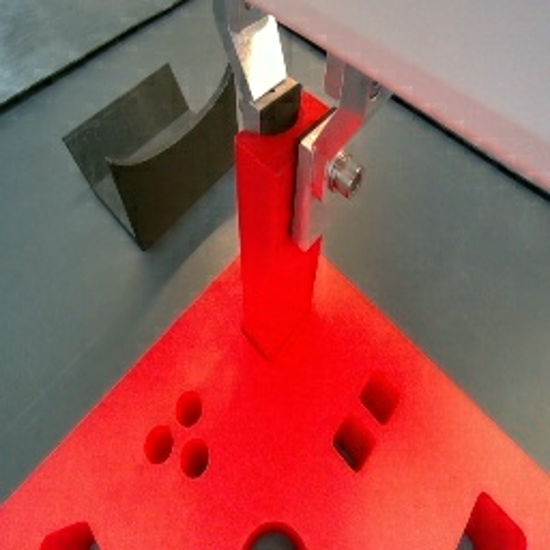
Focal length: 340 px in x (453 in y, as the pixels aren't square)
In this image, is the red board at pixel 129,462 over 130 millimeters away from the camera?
yes
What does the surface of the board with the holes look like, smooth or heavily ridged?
Smooth, with a matte look
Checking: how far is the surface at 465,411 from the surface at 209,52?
395 millimeters
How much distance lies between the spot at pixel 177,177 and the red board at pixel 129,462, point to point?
173 millimeters
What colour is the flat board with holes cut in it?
Bright red
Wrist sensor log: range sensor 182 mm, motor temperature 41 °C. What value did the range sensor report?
The range sensor reported 182 mm.
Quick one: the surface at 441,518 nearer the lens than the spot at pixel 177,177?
yes
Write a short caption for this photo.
Gripper at an upright post on a board
